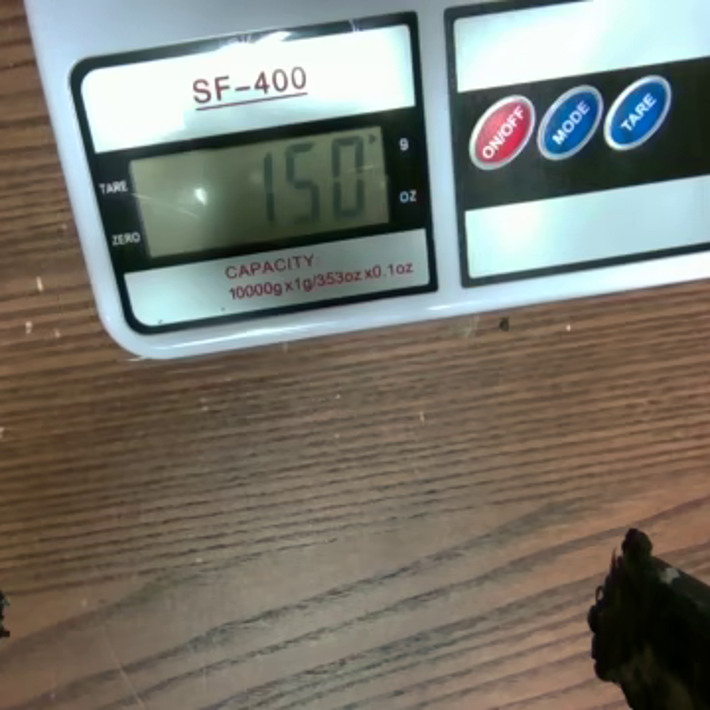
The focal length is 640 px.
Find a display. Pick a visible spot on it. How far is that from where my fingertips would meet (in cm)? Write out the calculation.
Where the fingertips would meet: at (306, 583), depth ≈ 9.5 cm
Display: at (255, 194), depth ≈ 13.2 cm
Ahead = object depth − fingertip depth = 13.2 − 9.5 = 3.7 cm
Right of the fingertips ≈ -1.1 cm
Down from the fingertips ≈ -6.7 cm
Total distance = √(ahead² + right² + down²) = √(3.7² + (-1.1)² + (-6.7)²) = 7.7 cm
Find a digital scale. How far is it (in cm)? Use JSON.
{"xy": [359, 164], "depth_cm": 13.1}
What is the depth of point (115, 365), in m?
0.16
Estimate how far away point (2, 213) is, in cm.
14.7
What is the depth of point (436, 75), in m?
0.13
